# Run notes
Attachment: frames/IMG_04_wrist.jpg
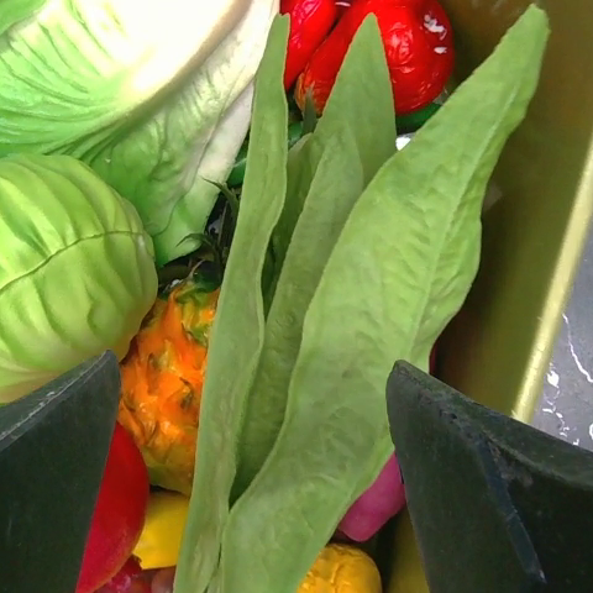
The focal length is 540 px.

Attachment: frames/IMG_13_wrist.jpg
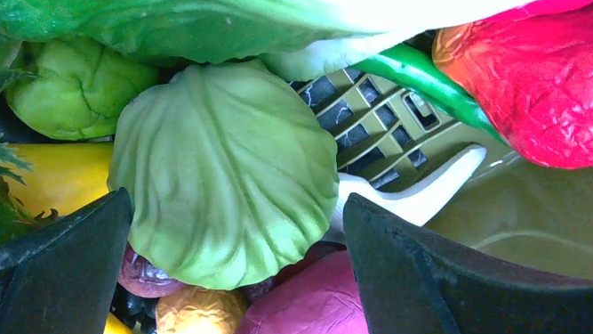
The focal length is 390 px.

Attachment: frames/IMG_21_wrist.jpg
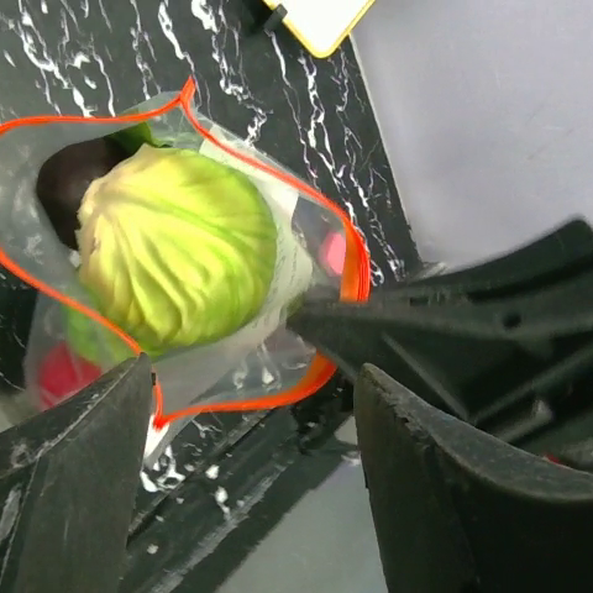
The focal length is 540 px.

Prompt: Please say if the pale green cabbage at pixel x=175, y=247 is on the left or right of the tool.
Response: To grasp the pale green cabbage at pixel x=175, y=247, the jaws have to slide left.

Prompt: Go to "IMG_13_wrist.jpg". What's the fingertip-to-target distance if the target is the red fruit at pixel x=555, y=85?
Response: The Euclidean distance from the gripper fingertips to the red fruit at pixel x=555, y=85 is 11.6 cm.

